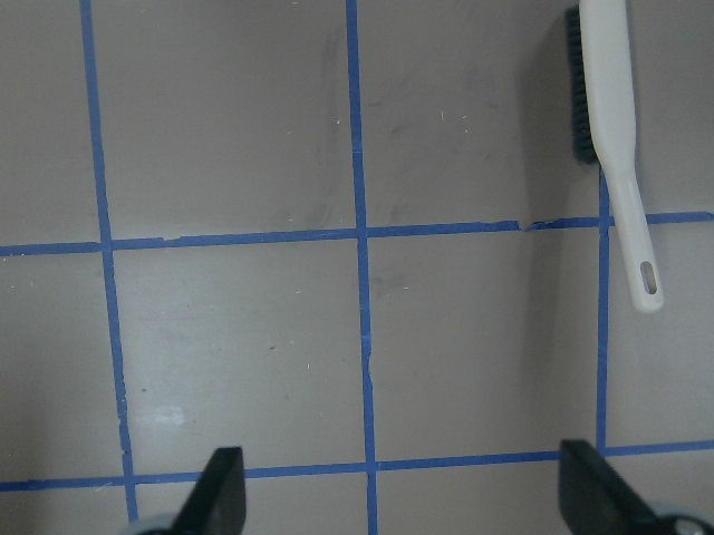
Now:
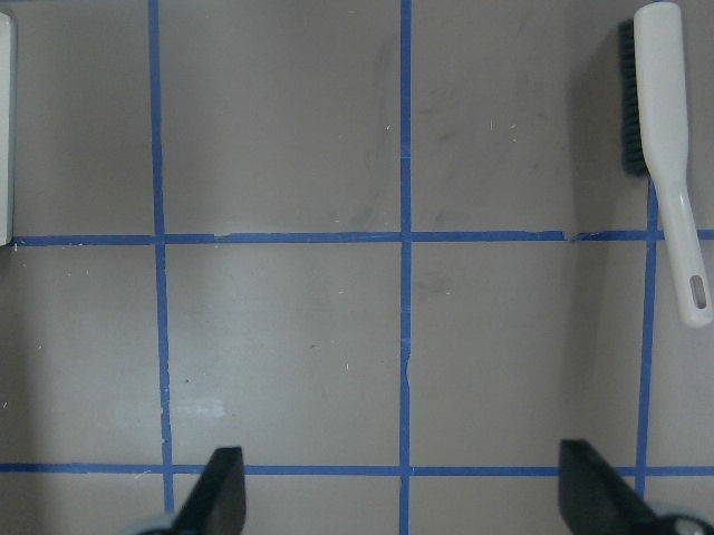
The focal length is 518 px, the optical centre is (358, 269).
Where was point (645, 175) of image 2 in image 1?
[595, 162]
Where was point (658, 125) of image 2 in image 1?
[606, 113]
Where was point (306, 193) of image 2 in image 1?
[257, 192]
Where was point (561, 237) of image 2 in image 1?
[516, 227]
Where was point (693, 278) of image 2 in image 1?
[643, 264]
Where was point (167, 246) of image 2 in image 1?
[115, 253]
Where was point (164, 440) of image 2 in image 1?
[124, 451]
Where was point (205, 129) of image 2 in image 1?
[148, 129]
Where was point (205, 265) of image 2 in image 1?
[156, 271]
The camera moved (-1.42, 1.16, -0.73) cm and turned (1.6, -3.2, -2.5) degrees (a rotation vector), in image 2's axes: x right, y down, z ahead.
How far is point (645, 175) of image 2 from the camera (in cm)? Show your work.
In image 1: (595, 162)
Lens distortion: small
Without the rotation = (595, 162) rotated by (-1.6, 3.2, 2.5) degrees = (634, 186)
Parallax in x = 634 - 645 = -11 px
Pixels from centre = 634 - 358 = 276 px
Depth = (focal length * move right - pixels from centre * move ahead) / parallax = (518 * (-1.42) - 276 * (-0.73)) / (-11) = (-735.56 - (-201.48)) / (-11) = -534.08 / (-11) = 48.6 cm
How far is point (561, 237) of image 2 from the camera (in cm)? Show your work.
In image 1: (516, 227)
Lens distortion: small
Without the rotation = (516, 227) rotated by (-1.6, 3.2, 2.5) degrees = (549, 249)
Parallax in x = 549 - 561 = -12 px
Pixels from centre = 549 - 358 = 191 px
Depth = (focal length * move right - pixels from centre * move ahead) / parallax = (518 * (-1.42) - 191 * (-0.73)) / (-12) = (-735.56 - (-139.43)) / (-12) = -596.13 / (-12) = 49.7 cm
